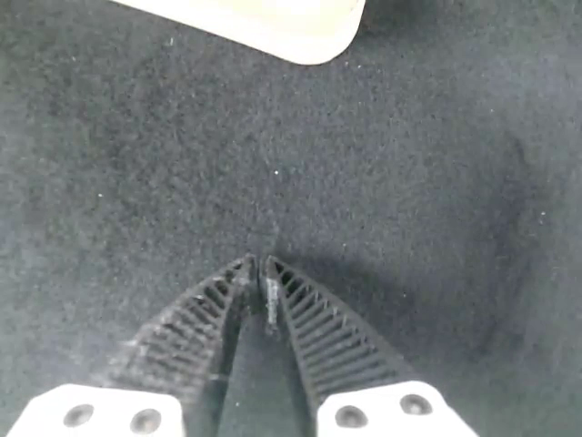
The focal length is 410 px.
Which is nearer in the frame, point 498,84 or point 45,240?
point 45,240

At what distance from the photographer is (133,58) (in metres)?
0.131

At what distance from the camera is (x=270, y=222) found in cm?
13.5

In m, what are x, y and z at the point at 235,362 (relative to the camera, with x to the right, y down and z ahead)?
(-0.016, 0.047, 0.130)

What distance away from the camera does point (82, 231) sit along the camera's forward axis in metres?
0.127

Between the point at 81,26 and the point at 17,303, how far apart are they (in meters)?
0.087

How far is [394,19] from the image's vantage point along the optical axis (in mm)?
143

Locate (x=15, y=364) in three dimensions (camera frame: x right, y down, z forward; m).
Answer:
(-0.081, 0.046, 0.124)

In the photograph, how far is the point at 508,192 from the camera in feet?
0.478

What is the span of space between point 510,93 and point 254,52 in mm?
92

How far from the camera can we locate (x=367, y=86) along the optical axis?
0.141 metres

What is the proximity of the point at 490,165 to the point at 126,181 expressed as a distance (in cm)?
12.3

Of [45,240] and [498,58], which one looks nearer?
[45,240]

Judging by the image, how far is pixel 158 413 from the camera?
7.2 centimetres

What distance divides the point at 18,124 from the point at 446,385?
0.162 metres

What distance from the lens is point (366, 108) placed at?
0.140 meters

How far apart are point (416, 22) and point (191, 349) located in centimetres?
12.8

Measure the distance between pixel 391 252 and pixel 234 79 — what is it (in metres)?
0.078

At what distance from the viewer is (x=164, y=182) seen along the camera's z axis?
0.430 feet

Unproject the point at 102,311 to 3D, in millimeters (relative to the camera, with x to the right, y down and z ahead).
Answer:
(-56, 31, 128)
